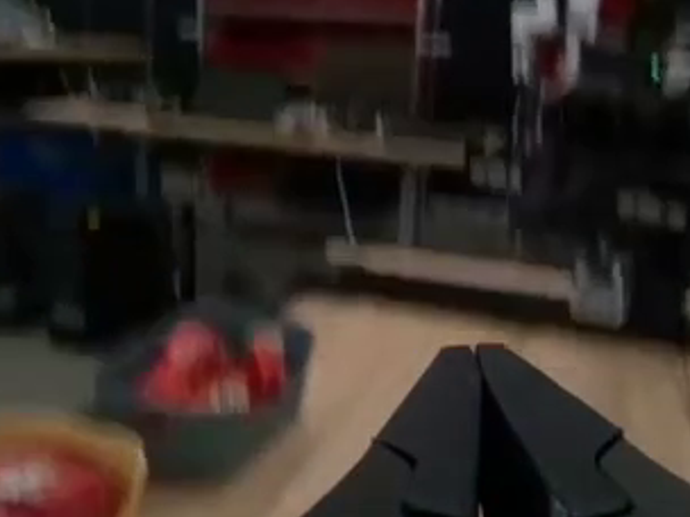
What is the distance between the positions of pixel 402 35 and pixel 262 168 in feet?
3.14

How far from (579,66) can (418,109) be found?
2761 millimetres

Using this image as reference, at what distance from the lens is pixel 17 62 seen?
142.39 inches

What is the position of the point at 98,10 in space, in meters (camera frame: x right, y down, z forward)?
(-1.358, -1.379, 4.167)

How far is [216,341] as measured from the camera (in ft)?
1.73

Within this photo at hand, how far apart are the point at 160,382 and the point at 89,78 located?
3600 mm

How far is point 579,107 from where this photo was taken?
0.53 m

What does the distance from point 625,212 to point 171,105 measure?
2.75 metres

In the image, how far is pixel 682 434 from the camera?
1.752 feet

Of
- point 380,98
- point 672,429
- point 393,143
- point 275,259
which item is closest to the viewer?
point 672,429

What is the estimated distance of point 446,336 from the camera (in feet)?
2.31

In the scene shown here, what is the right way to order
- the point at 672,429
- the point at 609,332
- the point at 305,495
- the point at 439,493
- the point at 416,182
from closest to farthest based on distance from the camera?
the point at 439,493
the point at 305,495
the point at 672,429
the point at 609,332
the point at 416,182

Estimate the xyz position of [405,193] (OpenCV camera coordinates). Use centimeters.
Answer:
(23.6, -24.8, 282.3)

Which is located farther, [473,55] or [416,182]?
[473,55]

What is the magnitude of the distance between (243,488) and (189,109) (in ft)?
8.46

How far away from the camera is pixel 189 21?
13.024 ft

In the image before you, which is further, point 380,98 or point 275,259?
point 275,259

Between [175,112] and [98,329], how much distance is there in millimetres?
899

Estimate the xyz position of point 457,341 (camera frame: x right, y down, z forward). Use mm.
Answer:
(107, 79, 692)

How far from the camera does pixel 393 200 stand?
2962 millimetres

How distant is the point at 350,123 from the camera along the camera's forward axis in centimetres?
271.6

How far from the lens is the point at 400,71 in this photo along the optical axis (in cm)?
321.3

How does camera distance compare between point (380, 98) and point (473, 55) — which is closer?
point (380, 98)
